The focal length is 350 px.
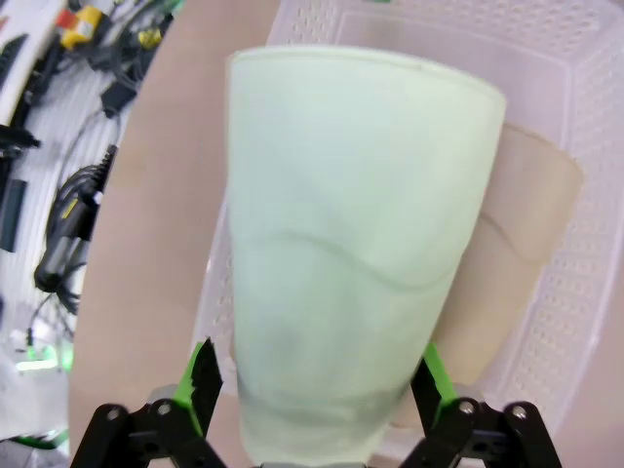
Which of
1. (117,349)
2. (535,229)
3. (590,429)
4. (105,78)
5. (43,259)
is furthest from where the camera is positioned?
(105,78)

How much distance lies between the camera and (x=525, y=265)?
5.47 inches

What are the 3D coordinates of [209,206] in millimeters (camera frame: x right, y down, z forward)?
(-83, -32, 274)

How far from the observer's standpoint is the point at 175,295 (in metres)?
0.275

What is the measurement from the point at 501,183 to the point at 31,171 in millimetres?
774

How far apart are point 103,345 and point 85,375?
0.163 feet

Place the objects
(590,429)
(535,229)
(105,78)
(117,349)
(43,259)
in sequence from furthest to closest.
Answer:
(105,78) > (43,259) > (117,349) > (590,429) > (535,229)

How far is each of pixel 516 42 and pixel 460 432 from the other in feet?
0.861

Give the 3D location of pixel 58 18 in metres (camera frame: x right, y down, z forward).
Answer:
(-0.483, -0.434, 0.441)

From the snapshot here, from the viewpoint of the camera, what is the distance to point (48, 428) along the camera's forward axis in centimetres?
41.4

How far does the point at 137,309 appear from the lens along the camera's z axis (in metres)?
0.282

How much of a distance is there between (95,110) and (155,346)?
0.467 m

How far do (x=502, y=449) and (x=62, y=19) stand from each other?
805mm

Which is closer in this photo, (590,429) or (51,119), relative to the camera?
(590,429)

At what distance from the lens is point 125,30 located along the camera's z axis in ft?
1.516

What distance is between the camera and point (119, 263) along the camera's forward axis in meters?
0.291

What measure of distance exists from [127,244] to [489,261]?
287mm

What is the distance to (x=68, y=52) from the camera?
0.511 metres

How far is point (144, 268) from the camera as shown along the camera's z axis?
284mm

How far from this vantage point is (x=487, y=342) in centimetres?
15.3

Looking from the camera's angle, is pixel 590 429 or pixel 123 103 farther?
pixel 123 103

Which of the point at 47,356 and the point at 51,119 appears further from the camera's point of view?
the point at 51,119

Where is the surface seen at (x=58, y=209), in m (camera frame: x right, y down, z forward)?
(-0.423, -0.062, 0.479)
